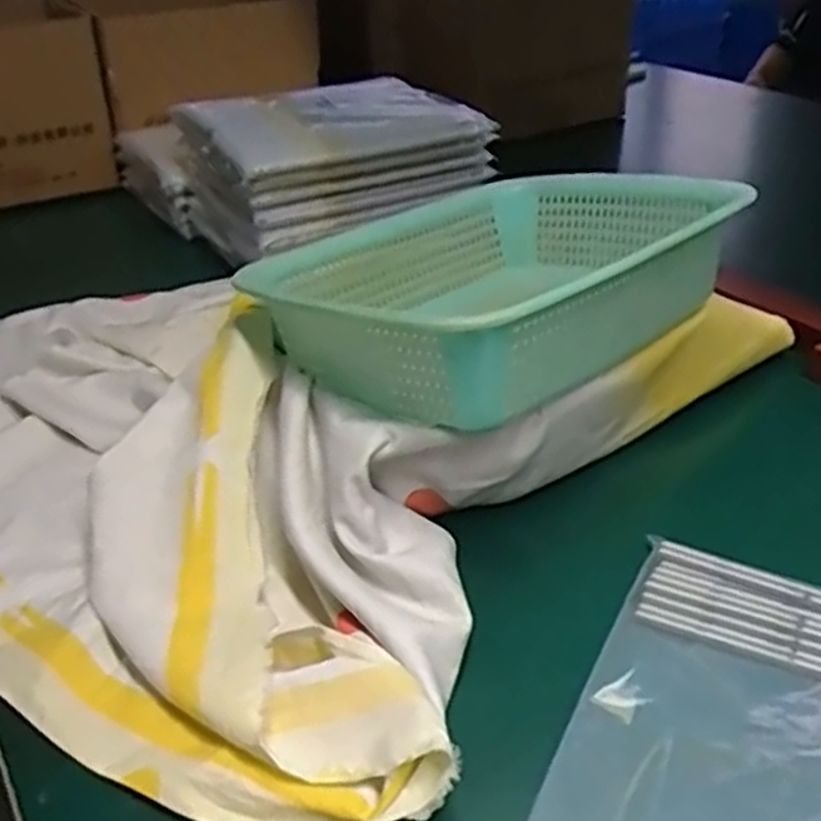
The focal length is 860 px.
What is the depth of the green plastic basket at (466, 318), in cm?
56.4
